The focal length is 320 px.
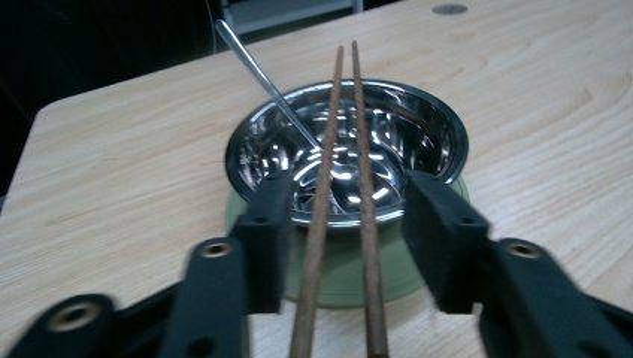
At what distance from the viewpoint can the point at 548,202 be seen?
19.8cm

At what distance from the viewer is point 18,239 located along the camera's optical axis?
0.227 meters

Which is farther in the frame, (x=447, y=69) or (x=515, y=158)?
(x=447, y=69)

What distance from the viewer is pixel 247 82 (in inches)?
14.45

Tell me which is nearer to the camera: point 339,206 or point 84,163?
point 339,206

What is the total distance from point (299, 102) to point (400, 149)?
78mm

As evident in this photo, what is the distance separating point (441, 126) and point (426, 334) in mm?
114

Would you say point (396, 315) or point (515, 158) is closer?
point (396, 315)

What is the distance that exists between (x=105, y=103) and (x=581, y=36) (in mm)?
540

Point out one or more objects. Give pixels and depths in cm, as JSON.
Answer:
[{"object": "shiny steel bowl", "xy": [403, 127], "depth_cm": 21.4}, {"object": "thin metal handle", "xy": [262, 73], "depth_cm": 22.6}]

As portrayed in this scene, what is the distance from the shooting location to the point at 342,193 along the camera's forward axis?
0.200m

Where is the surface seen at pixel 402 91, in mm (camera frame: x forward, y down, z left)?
(215, -58, -58)

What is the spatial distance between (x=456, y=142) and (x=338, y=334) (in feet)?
0.378

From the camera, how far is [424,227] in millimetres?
85

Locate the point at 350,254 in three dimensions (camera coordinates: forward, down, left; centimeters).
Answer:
(18.2, 4.3, -2.0)

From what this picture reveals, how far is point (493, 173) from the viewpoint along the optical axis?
221 mm

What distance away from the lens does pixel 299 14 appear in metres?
1.693

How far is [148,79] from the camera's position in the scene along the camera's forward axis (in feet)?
1.312
